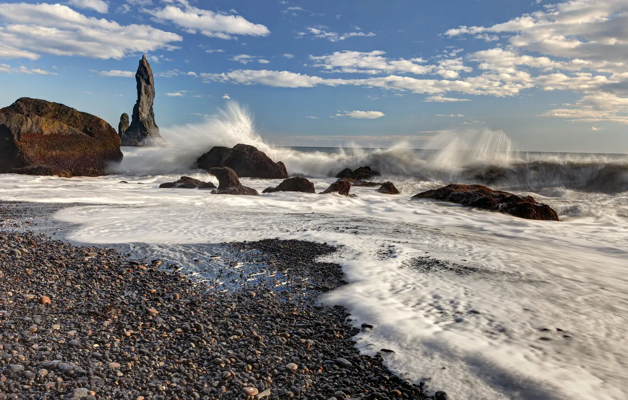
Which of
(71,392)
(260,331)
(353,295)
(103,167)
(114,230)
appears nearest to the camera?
(71,392)

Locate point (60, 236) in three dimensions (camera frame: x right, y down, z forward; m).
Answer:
(-3.63, 0.52, 5.39)

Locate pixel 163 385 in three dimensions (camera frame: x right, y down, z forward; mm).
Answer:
(-871, 1076, 2182)

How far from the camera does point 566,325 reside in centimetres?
310

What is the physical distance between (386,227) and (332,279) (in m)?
3.29

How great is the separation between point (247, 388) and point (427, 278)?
2593 millimetres

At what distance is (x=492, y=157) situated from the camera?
22.9m

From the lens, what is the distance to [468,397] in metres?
2.19

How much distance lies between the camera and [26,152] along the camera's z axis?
14547mm

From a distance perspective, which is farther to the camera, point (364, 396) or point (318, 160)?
point (318, 160)

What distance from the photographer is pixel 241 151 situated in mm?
18922

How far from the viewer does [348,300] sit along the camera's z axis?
11.7ft

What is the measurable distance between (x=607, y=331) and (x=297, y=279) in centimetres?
278

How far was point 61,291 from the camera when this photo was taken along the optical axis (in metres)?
3.35

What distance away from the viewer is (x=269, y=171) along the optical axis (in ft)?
62.6

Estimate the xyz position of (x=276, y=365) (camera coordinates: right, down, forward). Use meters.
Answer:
(-0.24, 1.08, 2.45)

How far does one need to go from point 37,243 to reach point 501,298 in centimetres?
545

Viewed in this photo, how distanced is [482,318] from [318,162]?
21762 millimetres

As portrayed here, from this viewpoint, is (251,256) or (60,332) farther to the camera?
(251,256)

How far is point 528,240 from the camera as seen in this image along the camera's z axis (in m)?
6.78

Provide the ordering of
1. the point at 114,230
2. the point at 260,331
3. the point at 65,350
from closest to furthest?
1. the point at 65,350
2. the point at 260,331
3. the point at 114,230

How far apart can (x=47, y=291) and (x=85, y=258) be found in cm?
104

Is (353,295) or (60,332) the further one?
(353,295)
